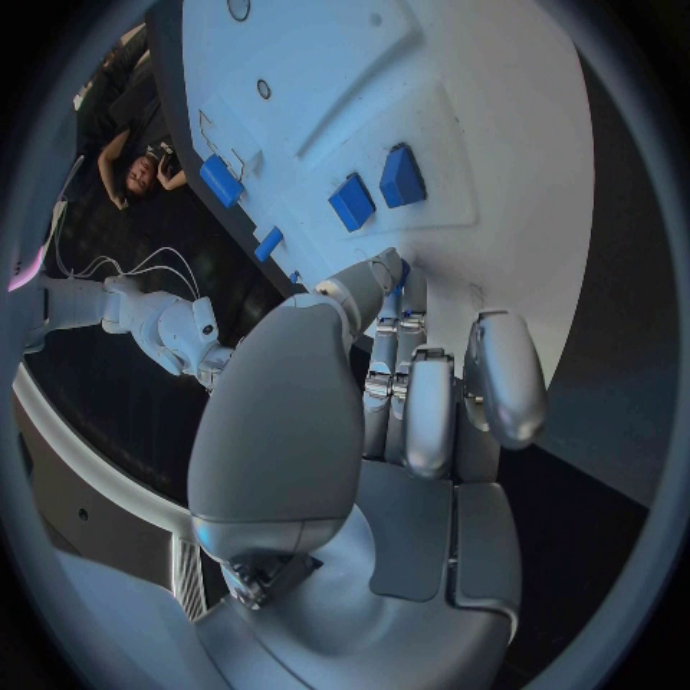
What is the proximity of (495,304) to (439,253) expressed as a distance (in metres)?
0.045

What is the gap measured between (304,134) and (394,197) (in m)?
0.073

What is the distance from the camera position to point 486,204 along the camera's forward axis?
0.065 meters

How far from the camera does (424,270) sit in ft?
0.424

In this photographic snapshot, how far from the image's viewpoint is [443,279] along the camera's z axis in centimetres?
12.1

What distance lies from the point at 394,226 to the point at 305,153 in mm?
78

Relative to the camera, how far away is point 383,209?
0.344 ft

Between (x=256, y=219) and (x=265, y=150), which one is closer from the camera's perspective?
(x=265, y=150)

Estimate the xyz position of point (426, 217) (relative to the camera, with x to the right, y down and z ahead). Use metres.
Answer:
(0.043, -0.055, 0.091)

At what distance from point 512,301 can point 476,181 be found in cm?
6.2

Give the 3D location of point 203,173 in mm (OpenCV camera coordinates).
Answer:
(-188, -181, 175)

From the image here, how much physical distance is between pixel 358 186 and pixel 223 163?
0.217m

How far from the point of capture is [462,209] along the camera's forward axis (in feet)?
0.245

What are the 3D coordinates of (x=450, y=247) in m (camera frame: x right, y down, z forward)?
(0.060, -0.046, 0.099)

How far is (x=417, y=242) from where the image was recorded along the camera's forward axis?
4.50 inches

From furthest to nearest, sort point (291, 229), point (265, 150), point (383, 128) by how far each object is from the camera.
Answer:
point (291, 229) > point (265, 150) > point (383, 128)

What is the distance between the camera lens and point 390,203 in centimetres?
7.8

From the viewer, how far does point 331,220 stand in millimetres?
153

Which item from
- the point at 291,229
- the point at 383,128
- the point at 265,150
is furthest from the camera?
the point at 291,229

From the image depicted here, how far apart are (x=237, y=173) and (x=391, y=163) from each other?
0.555ft

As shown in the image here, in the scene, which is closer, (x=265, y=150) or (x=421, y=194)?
(x=421, y=194)

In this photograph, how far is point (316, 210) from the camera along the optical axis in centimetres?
15.6

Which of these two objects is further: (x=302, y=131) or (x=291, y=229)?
(x=291, y=229)
